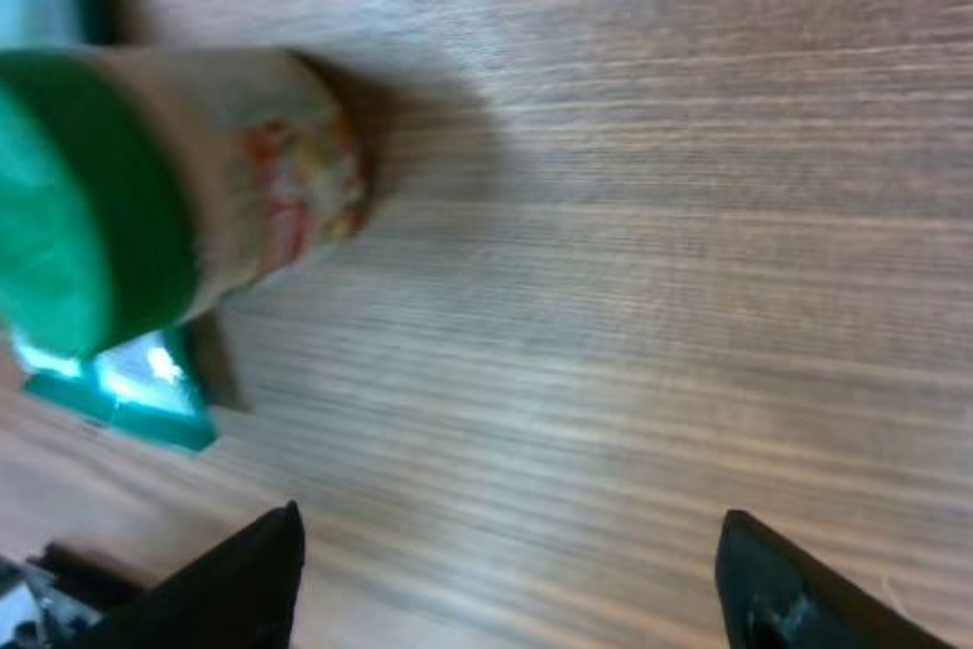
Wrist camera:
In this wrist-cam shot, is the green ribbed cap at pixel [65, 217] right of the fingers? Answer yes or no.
No
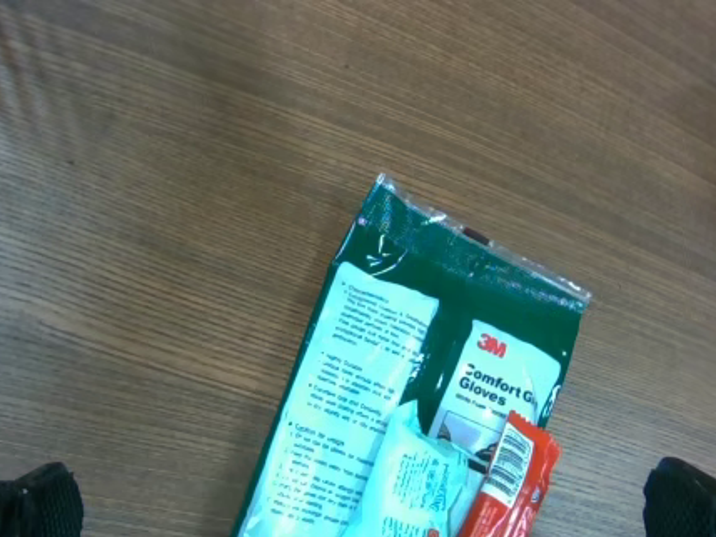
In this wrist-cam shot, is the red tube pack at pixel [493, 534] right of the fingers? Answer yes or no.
Yes
